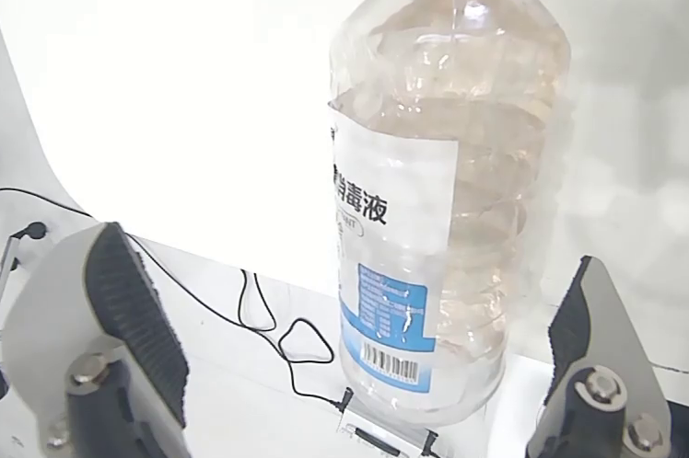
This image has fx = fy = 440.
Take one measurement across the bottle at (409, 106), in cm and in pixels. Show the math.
True span ~ 5.5 cm
Edges: (332, 90), (544, 135)
Span in pixels = sqrt((544 - 332)**2 + (135 - 90)**2) = 217 px
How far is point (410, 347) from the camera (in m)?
0.130
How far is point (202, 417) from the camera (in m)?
1.701
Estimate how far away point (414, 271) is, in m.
0.118
